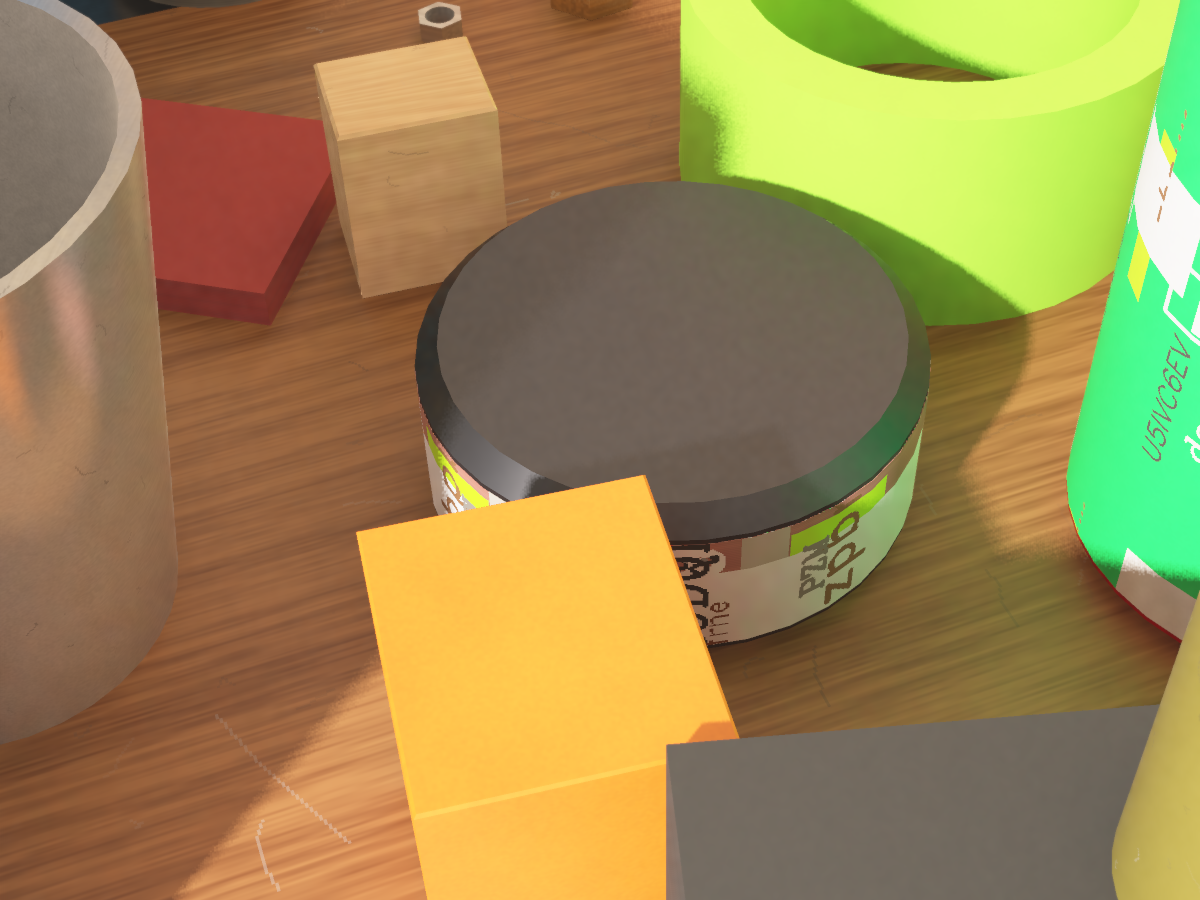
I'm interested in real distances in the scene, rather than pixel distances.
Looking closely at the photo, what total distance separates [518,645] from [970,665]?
9.9 centimetres

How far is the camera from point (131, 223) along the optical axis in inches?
9.28

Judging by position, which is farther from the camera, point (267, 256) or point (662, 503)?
point (267, 256)

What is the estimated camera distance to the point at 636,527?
0.752 feet

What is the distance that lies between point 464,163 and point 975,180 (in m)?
0.094

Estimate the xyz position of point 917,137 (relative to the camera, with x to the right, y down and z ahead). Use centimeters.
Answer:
(5.5, -5.4, 31.0)

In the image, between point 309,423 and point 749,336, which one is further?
point 309,423

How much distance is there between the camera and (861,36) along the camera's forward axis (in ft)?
1.296

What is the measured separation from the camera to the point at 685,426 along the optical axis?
0.276 metres

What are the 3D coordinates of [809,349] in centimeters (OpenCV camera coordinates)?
(3.4, -1.6, 28.7)

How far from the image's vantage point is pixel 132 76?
24.4 cm

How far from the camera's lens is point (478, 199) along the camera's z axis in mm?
341

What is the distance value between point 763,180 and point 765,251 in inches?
1.35

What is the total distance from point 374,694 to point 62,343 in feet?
0.278

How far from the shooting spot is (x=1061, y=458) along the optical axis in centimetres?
31.7

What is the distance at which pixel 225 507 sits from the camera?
0.314 metres

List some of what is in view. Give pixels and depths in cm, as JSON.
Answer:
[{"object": "nut", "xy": [440, 22], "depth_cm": 41.6}]

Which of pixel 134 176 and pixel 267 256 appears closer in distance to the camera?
pixel 134 176
